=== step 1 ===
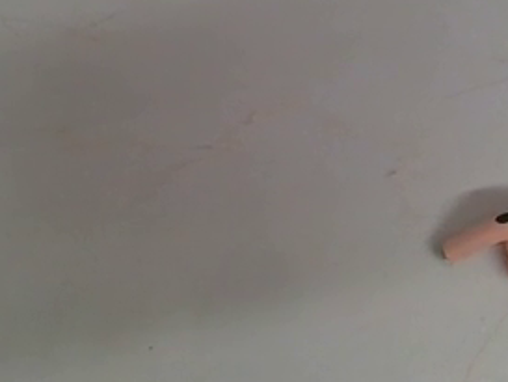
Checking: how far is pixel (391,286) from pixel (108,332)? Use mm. 76 mm
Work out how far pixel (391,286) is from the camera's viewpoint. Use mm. 201 mm
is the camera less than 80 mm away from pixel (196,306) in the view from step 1 nope
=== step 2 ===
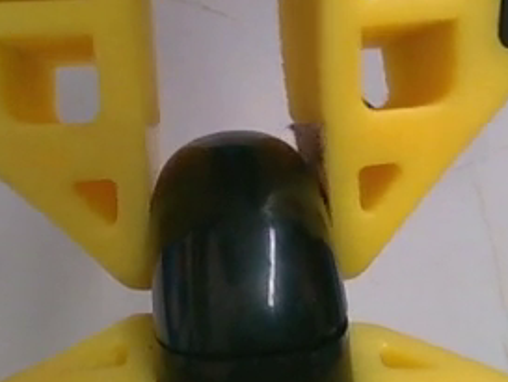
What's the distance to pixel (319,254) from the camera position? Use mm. 75 mm
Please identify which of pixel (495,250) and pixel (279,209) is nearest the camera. pixel (279,209)
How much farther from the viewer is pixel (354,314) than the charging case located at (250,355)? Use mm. 212 mm
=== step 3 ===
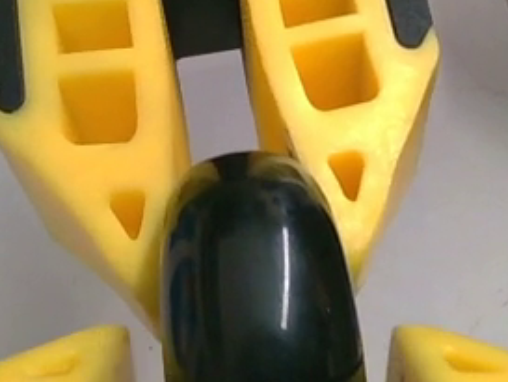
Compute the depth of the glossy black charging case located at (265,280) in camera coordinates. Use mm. 78 mm
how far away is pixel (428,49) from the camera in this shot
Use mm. 102 mm
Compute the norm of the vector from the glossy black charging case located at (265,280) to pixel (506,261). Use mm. 322 mm
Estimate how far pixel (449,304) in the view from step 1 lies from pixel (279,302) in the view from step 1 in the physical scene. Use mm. 45 mm
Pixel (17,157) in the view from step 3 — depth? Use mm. 100 mm
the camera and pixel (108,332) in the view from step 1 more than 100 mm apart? yep
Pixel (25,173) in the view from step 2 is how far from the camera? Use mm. 81 mm
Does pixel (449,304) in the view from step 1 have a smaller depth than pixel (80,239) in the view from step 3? nope
